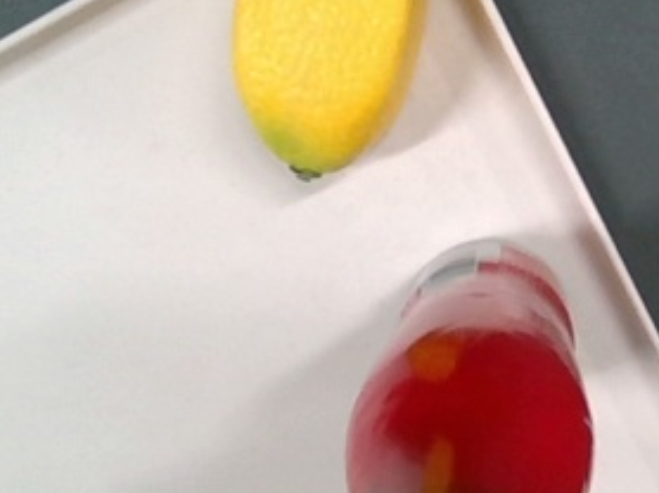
Please verify whether the lens is less than 19 centimeters from the spot at [207, 382]. Return a boolean.
False
What's the range from the camera to the tray at [17, 382]? Answer in a sentence.
Seen from the camera, the tray at [17, 382] lies at a depth of 32.7 centimeters.
From where this photo was taken, how far away is the yellow fruit? Answer in a sentence.
The depth of the yellow fruit is 22.5 centimeters.
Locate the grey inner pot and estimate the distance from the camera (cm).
This photo doesn't show any grey inner pot.
